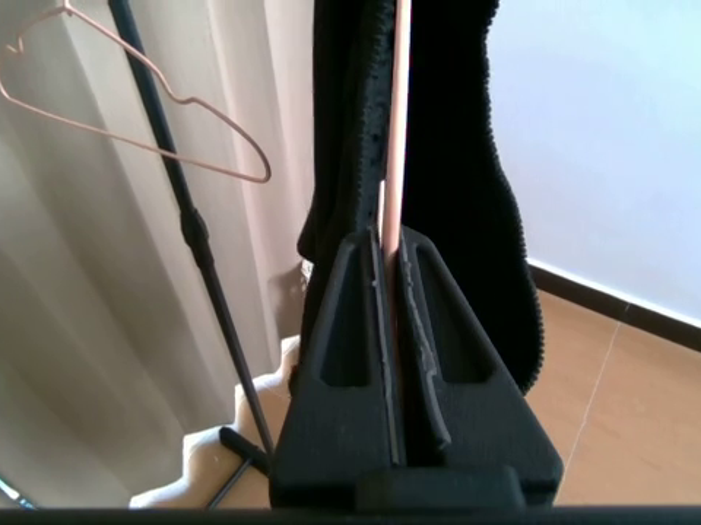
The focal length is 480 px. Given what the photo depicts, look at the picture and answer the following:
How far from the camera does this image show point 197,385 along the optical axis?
119.7 centimetres

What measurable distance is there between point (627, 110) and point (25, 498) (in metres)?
1.53

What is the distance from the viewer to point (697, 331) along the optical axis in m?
1.38

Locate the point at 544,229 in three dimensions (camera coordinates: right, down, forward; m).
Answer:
(0.604, -0.103, 1.480)

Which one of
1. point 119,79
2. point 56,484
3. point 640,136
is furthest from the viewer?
point 640,136

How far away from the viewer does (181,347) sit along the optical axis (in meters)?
1.09

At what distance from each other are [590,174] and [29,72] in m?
1.27

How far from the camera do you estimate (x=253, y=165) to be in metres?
1.05

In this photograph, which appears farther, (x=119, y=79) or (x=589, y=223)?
(x=589, y=223)

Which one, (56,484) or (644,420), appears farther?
(644,420)

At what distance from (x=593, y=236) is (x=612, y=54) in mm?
521

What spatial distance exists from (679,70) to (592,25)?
0.22 m

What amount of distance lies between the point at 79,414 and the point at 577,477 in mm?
1168

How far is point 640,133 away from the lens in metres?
1.17

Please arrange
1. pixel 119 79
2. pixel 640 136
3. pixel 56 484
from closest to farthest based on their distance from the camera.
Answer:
pixel 119 79
pixel 56 484
pixel 640 136

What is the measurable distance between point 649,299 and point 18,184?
158.2cm

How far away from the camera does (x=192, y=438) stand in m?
1.31

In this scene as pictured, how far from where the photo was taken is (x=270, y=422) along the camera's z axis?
1.35 m

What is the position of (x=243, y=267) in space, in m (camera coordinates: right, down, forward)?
(-0.257, 0.012, 1.143)

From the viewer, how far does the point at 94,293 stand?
91.1 cm

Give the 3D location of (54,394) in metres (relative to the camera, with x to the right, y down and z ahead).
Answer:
(-0.565, 0.253, 0.903)

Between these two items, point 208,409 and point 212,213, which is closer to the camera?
point 212,213

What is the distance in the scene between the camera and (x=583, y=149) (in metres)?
1.27
